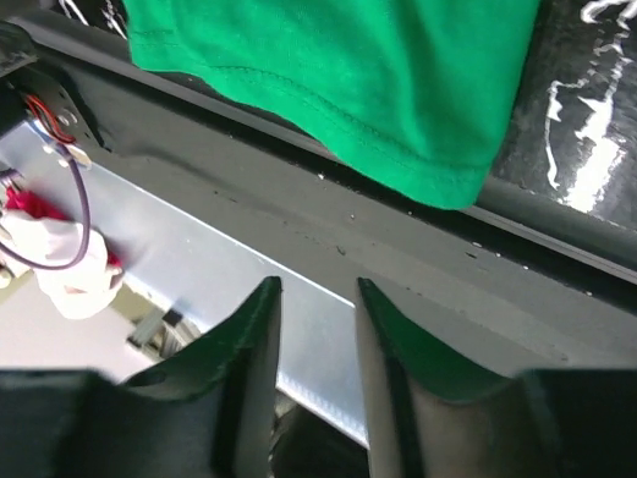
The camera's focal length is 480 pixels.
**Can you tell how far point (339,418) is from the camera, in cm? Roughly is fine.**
66 cm

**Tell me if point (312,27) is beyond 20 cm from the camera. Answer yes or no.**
No

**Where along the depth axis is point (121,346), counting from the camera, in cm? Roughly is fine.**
235 cm

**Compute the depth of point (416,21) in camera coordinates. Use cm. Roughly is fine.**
14 cm

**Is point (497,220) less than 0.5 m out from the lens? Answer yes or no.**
Yes

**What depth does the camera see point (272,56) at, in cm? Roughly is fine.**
16 cm

